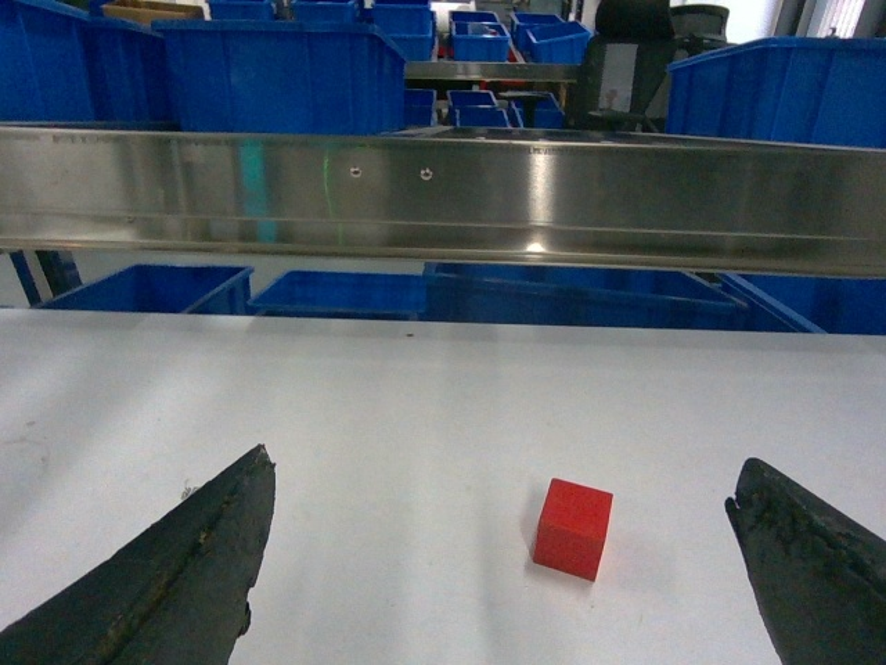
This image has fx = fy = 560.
Judging by the wrist camera, the tool tip reaches alignment with the red block by moving down.
To reach the red block, the hand has to go right.
